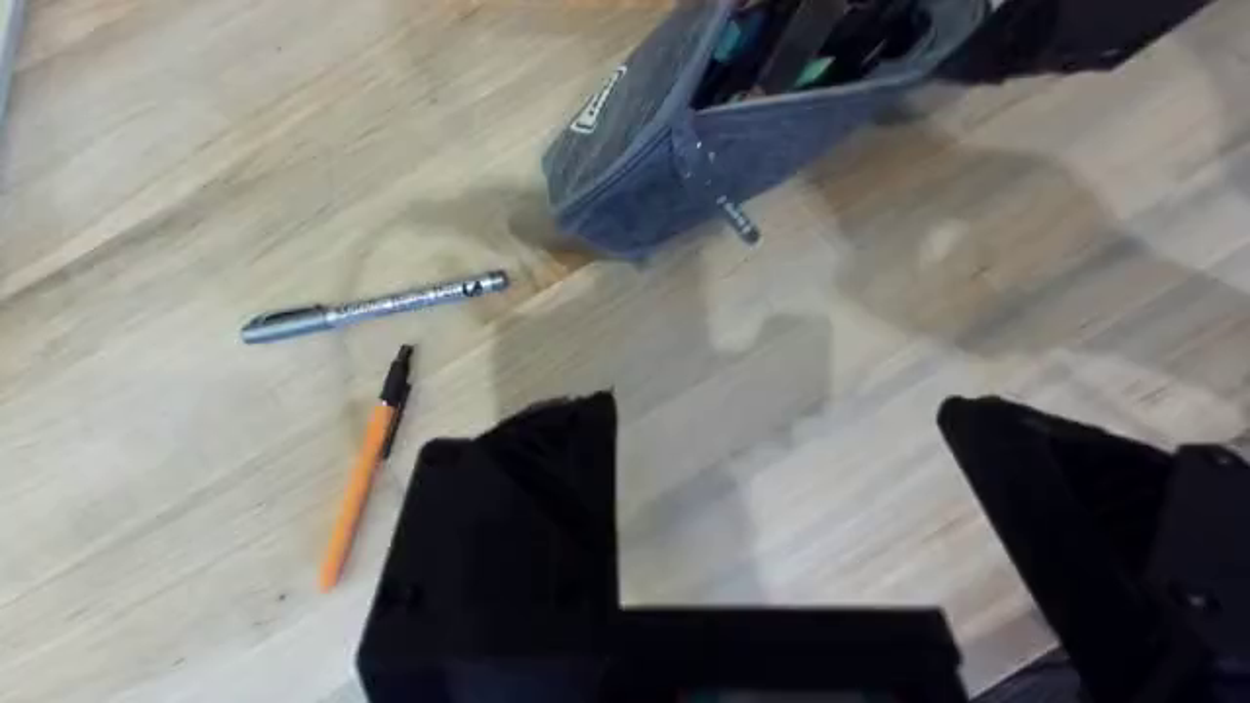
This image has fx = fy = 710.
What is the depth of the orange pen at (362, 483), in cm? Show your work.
Physical span ≈ 14.6 cm
Edge pixels: (324, 591), (411, 346)
Span in pixels = √((411 - 324)² + (591 - 346)²) = 260 px
Depth = focal length · physical span / span in pixels = 710 · 14.6 / 260 = 39.9 cm
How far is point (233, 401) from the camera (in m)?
0.390
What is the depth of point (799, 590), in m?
0.433
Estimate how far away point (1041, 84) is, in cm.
41.4
